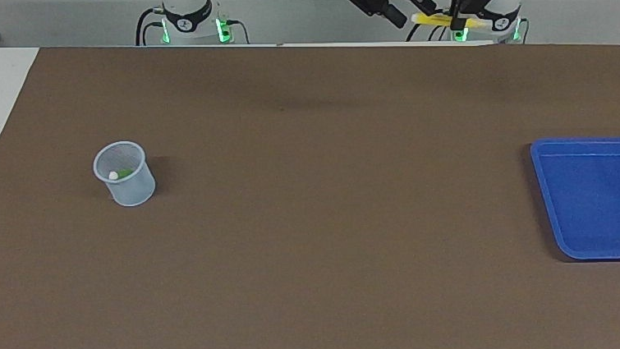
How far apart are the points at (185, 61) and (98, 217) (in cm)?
42.5
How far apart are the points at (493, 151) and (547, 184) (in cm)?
12.9
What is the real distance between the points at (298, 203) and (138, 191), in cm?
30.9
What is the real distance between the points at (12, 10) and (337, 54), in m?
1.40
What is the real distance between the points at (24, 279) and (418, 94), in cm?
86.2
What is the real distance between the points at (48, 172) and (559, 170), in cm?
104.4
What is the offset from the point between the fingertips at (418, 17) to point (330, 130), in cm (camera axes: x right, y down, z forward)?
-14.5, 16.3, 33.0
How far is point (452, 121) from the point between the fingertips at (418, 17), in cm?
39.6
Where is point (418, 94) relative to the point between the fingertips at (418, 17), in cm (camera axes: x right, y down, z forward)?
5.6, 7.8, 39.6
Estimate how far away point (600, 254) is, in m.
0.91
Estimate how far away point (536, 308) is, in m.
0.88
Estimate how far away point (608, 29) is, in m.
2.10
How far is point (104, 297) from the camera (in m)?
0.88
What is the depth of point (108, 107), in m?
1.12
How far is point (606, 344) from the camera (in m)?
0.84
